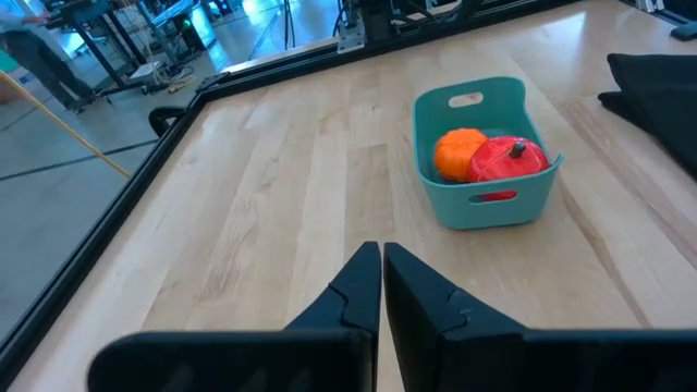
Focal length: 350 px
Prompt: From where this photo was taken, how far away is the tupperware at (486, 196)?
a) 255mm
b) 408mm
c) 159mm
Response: a)

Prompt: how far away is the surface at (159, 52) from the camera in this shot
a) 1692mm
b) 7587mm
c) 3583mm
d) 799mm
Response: c)

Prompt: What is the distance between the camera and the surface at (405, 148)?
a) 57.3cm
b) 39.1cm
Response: b)

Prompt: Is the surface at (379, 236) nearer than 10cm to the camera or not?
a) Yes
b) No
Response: b)

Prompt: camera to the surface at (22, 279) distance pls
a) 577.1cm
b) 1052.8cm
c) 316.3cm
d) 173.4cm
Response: d)

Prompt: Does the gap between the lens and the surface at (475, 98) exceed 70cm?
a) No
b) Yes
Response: a)

